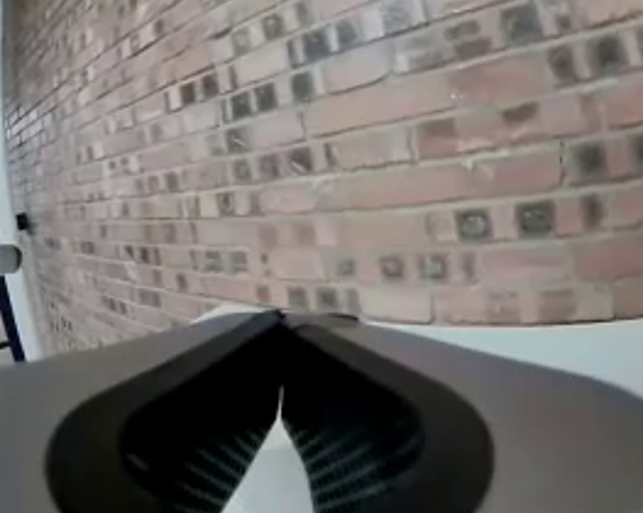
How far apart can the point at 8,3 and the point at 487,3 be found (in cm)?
232.3

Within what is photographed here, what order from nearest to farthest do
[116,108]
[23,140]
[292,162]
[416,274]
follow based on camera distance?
[416,274] → [292,162] → [116,108] → [23,140]

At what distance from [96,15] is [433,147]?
1042mm

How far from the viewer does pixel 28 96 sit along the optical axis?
4.062 feet

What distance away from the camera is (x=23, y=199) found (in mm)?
1509

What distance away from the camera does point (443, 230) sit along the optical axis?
524 millimetres

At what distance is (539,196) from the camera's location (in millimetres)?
446

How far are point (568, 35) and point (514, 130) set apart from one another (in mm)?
138

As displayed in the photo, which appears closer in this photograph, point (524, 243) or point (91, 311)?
point (524, 243)

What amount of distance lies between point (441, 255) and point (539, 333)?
0.169 m

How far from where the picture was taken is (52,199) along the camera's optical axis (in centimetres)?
126.3

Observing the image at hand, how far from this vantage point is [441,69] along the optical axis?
44.6 cm

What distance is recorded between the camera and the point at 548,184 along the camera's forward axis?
43.4cm

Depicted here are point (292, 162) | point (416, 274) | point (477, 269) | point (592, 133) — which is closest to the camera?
point (592, 133)

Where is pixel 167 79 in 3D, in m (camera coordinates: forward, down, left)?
(0.717, -0.384, 0.350)

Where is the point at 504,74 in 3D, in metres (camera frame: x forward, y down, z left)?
(0.411, -0.216, -0.242)

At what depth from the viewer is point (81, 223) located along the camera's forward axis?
3.732 ft

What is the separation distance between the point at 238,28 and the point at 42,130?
116.4 centimetres

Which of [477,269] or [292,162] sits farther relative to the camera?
[292,162]

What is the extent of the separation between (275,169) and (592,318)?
1.753 feet

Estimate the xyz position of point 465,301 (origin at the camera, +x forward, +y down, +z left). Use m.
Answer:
(0.542, 0.071, -0.206)

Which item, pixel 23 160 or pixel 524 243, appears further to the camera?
pixel 23 160

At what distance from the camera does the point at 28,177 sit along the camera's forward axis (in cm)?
140.9
